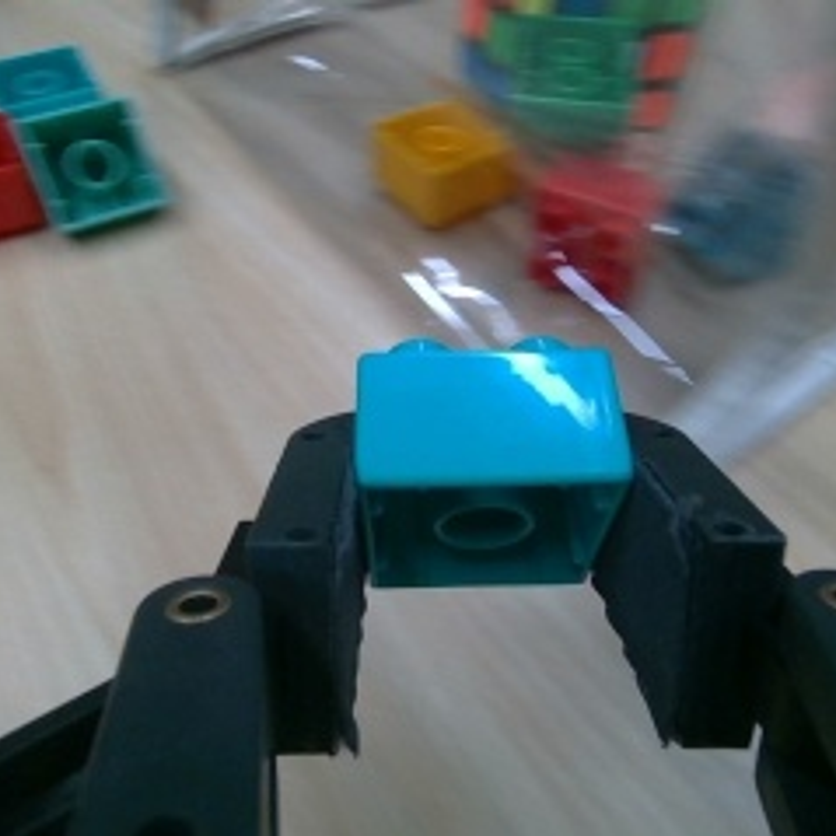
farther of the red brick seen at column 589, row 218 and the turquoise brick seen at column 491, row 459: the red brick
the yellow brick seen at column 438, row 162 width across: 1.6 inches
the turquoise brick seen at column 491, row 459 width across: 1.1 inches
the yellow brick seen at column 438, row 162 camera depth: 8.8 inches
